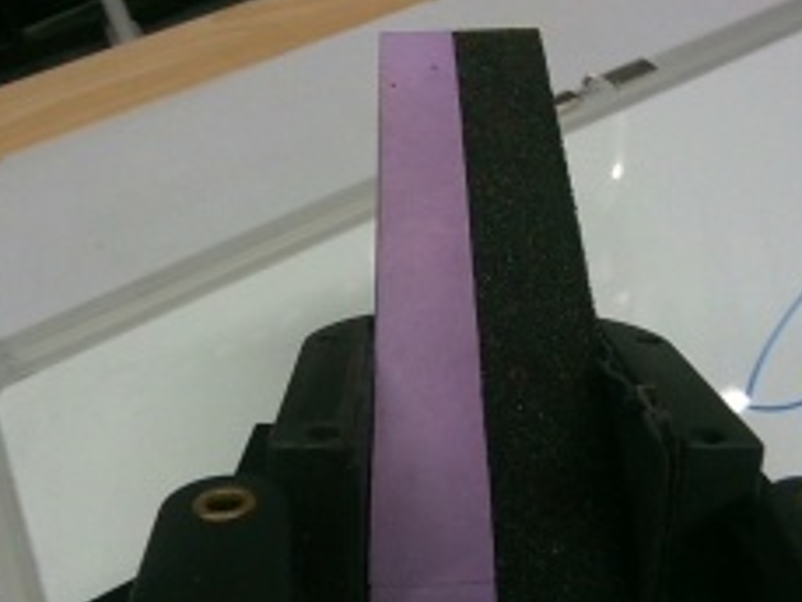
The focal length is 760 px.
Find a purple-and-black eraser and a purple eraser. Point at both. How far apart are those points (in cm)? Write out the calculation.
Purple-and-black eraser: at (499, 572), depth ≈ 7.9 cm
Purple eraser: at (432, 575), depth ≈ 7.9 cm
Difference in the image plane ≈ 0.7 cm
Depth difference = 7.9 - 7.9 = 0.0 cm
Straight-line distance = √(difference in the image plane² + depth difference²) = √(0.7² + 0.0²) = 0.7 cm
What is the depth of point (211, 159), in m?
0.285
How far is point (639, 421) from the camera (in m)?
0.081
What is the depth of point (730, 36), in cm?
28.7
